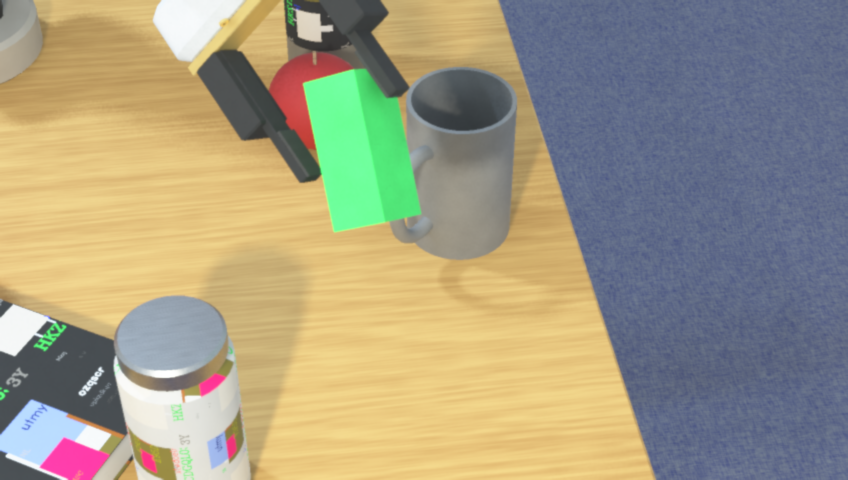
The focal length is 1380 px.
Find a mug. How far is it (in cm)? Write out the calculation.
Pixel: (460, 162)
Endpoints: (444, 257), (470, 68)
Apparent span = √((470 - 444)² + (257 - 68)²) = 191 px
Actual span ≈ 12.7 cm
Depth = focal length · actual span / apparent span = 1380 · 12.7 / 191 = 91.8 cm
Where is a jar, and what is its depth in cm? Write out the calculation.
Pixel: (181, 391)
Endpoints: (121, 399), (238, 383)
Apparent span = √((238 - 121)² + (399 - 383)²) = 118 px
Actual span ≈ 6.0 cm
Depth = focal length · actual span / apparent span = 1380 · 6.0 / 118 = 70.2 cm
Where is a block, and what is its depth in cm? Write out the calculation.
Pixel: (361, 151)
Endpoints: (346, 71), (377, 223)
Apparent span = √((377 - 346)² + (223 - 71)²) = 155 px
Actual span ≈ 6.9 cm
Depth = focal length · actual span / apparent span = 1380 · 6.9 / 155 = 61.4 cm
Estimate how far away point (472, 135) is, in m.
0.859
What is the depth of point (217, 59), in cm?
65.6
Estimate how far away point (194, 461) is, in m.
0.729
